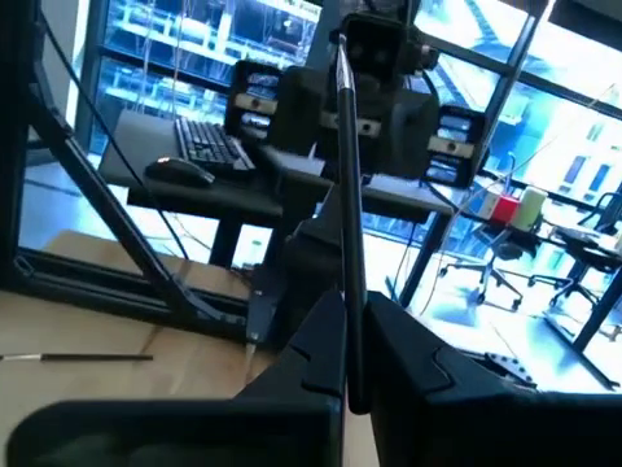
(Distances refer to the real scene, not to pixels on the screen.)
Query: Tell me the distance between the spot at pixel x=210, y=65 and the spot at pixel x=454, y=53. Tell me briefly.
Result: Close to 1.92 metres.
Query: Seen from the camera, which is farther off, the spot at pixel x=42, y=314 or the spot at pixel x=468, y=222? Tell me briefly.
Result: Probably the spot at pixel x=468, y=222.
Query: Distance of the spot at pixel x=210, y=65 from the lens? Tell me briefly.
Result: Around 3.21 metres.
